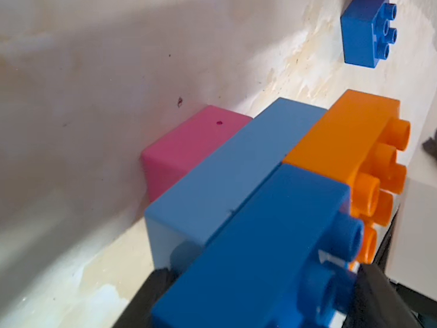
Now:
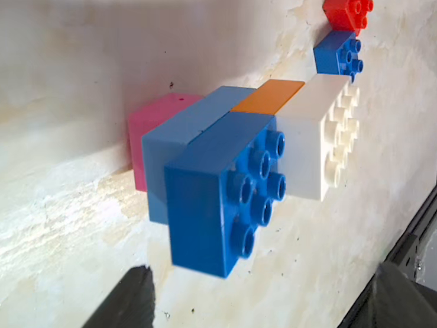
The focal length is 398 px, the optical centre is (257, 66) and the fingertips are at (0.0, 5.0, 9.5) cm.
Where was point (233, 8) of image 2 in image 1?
out of view
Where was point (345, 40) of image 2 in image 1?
[379, 6]
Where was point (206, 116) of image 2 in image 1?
[239, 176]
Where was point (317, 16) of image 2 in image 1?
out of view
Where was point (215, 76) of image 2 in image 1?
[233, 74]
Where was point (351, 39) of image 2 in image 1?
[385, 3]
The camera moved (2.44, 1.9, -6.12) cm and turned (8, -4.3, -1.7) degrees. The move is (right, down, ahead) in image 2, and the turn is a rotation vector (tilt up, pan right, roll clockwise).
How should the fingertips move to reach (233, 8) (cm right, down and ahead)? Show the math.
Same point in image 1: out of view, so can't triangulate
Estimated depth ≈ 21.3 cm
Right of the camera ≈ -1.3 cm
Down from the camera ≈ -2.9 cm
Offset = (right, down, depth) - fingertips = (-1.3, -2.9, 21.3) - (0.0, 5.0, 9.5) = (-1.3, -7.9, 11.8) cm
Between the fingers? no
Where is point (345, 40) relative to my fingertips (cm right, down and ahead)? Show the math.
Same point in image 1: (379, 6)
Lens distortion: small
Corrected for the turn = (379, 6) rotated by (-8, 4.3, 1.7) degrees = (412, 65)
Parallax in x = 412 - 345 = 67 px
Pixels from centre = 412 - 257 = 155 px
Depth = (focal length * move right - pixels from centre * move ahead) / parallax = (398 * 2.44 - 155 * (-6.12)) / 67 = (971.12 - (-948.6)) / 67 = 1919.72 / 67 = 28.7 cm
Right of the camera ≈ 6.3 cm
Down from the camera ≈ -1.7 cm
Offset = (right, down, depth) - fingertips = (6.3, -1.7, 28.7) - (0.0, 5.0, 9.5) = (6.3, -6.7, 19.2) cm
Between the fingers? no
